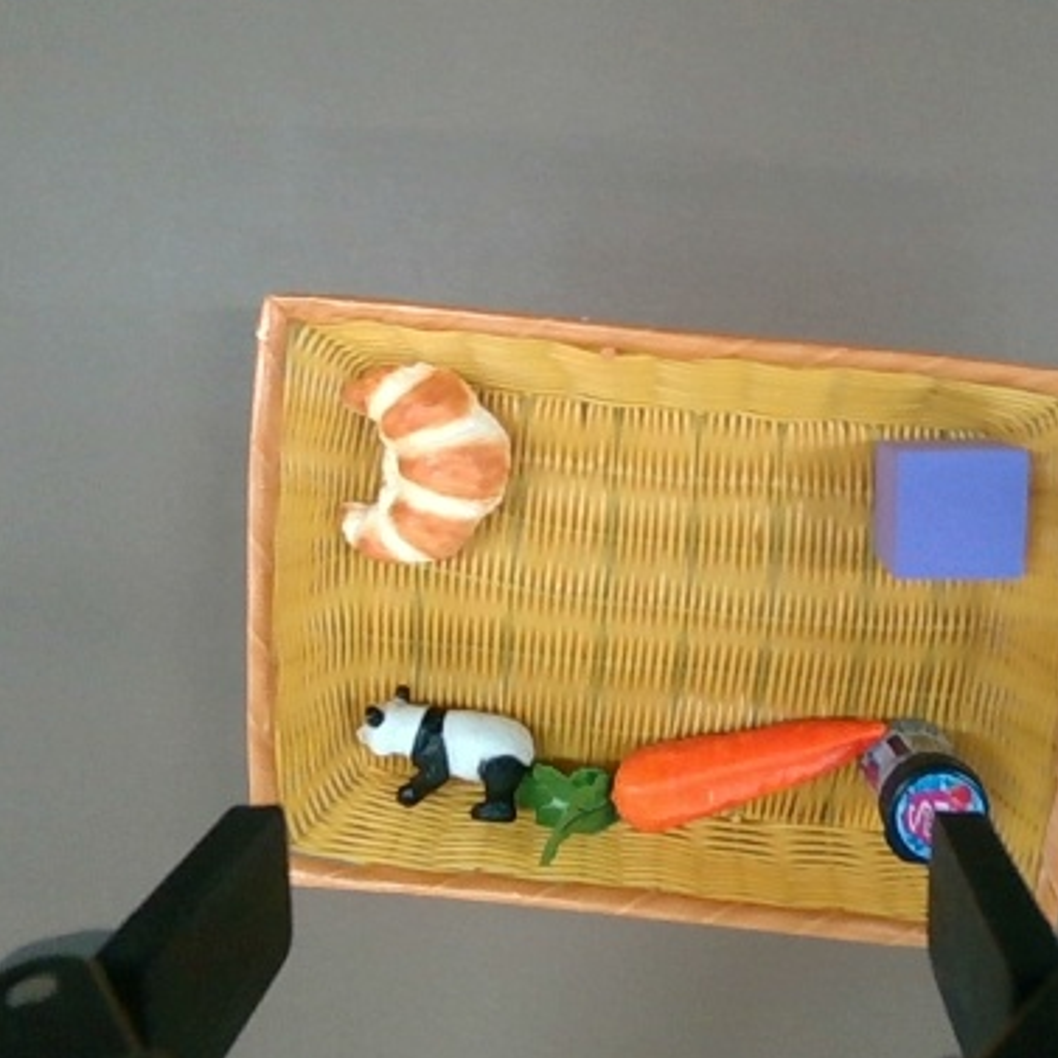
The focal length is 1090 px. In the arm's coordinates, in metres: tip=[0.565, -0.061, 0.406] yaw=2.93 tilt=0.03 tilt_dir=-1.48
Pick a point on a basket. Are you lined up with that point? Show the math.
Basket: pixel (672, 579)
Going straight down, the gripper lands at: (666, 537)
Error right in the image ≈ 0.003 m
Error up in the image ≈ -0.022 m
Image right, in the arm's axes = (cos(yaw), sin(yaw)) = (cos(2.93), sin(2.93)) = (-0.978, 0.210)
Image up, in the arm's axes = (-sin(yaw), cos(yaw)) = (-0.210, -0.978)
Move = error right * image right + error up * image up = 0.003 * (-0.978, 0.210) + (-0.022) * (-0.210, -0.978) = (0.002, 0.022) m
Goal = tip + move = (0.565, -0.061) + (0.002, 0.022) = (0.567, -0.039) m
Length of the move = sqrt(0.002^2 + 0.022^2) = 0.022 m
Lined up (within 0.02 m)? 0.022 >= 0.02, so no
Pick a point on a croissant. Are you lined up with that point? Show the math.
Croissant: pixel (447, 450)
Going straight down, the gripper lands at: (666, 537)
Error right in the image ≈ -0.102 m
Error up in the image ≈ 0.050 m
Image right, in the arm's axes = (cos(yaw), sin(yaw)) = (cos(2.93), sin(2.93)) = (-0.978, 0.210)
Image up, in the arm's axes = (-sin(yaw), cos(yaw)) = (-0.210, -0.978)
Move = error right * image right + error up * image up = -0.102 * (-0.978, 0.210) + 0.050 * (-0.210, -0.978) = (0.089, -0.070) m
Goal = tip + move = (0.565, -0.061) + (0.089, -0.070) = (0.654, -0.131) m
Length of the move = sqrt(0.089^2 + (-0.070)^2) = 0.113 m
Lined up (within 0.02 m)? 0.113 >= 0.02, so no
